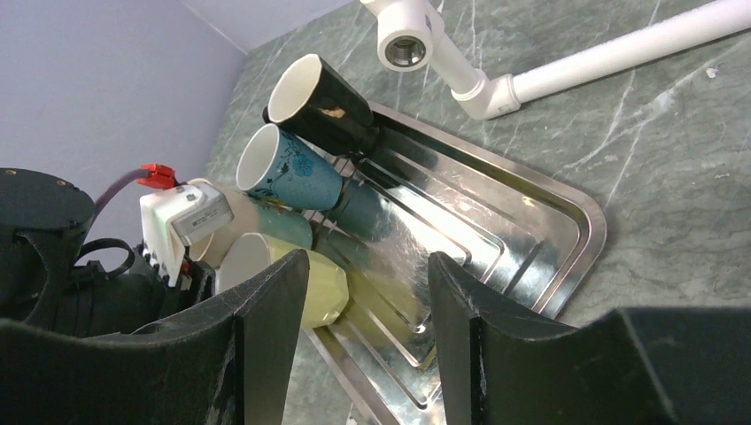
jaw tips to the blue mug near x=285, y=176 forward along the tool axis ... 20.3 cm
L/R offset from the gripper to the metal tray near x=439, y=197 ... 6.1 cm right
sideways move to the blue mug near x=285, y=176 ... 9.6 cm left
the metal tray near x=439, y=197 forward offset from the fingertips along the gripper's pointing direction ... 17.4 cm
